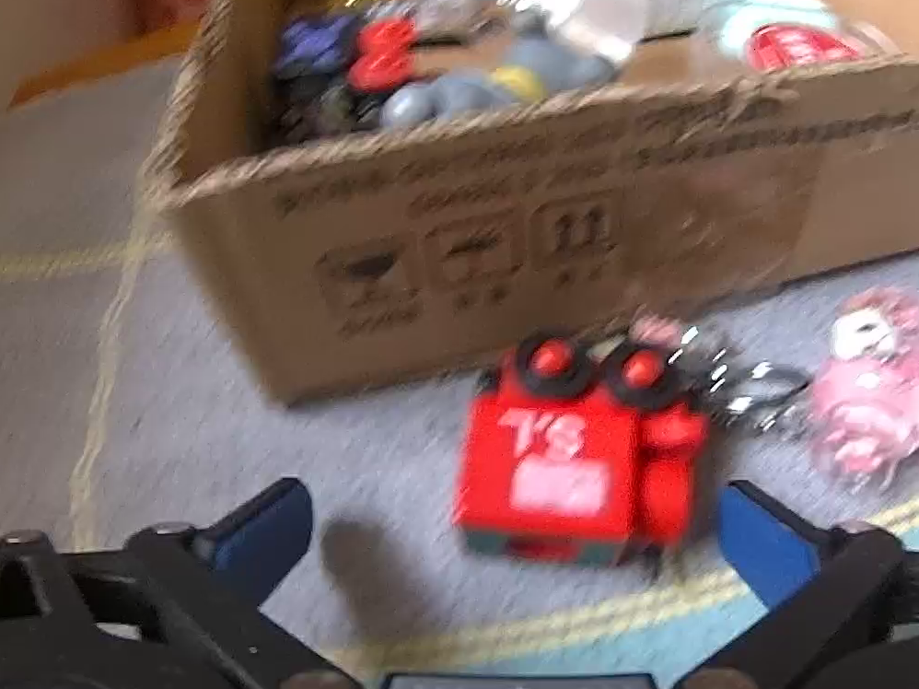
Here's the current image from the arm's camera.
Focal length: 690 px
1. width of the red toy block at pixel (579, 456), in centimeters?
4.8 cm
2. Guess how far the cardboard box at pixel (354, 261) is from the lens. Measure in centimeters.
14.3 cm
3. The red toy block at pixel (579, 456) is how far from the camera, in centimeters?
13.4 cm
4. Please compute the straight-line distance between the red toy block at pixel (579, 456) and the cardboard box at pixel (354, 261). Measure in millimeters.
62 mm
